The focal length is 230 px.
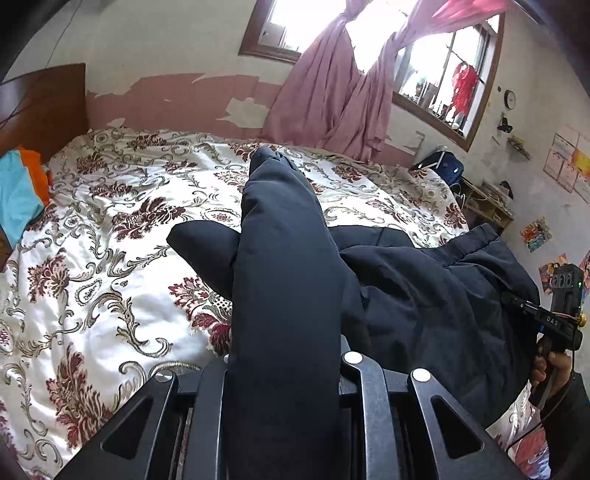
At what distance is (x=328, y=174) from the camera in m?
0.912

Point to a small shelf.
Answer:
(486, 206)

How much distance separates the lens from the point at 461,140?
1217 millimetres

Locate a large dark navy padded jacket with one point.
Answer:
(423, 295)

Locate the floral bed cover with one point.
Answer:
(92,258)

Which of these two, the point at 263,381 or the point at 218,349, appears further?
the point at 218,349

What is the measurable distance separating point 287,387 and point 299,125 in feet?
3.960

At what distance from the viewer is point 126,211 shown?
42.9 centimetres

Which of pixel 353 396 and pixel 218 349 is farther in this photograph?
pixel 218 349

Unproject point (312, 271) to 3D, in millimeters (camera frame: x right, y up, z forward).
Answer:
(9, -6, 99)

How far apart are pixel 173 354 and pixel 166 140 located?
2.866 ft

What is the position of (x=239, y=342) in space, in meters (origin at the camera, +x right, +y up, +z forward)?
(-0.020, -0.032, 0.080)

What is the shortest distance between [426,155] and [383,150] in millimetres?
382

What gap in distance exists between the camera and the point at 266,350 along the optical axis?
7.7cm

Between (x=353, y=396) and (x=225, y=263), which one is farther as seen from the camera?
(x=225, y=263)

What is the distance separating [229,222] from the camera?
426 millimetres

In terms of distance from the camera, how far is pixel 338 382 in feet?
0.239

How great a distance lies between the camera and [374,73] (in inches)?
34.43

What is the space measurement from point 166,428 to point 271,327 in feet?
0.173

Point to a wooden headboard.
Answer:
(40,107)

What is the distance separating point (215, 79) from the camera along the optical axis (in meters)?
0.821
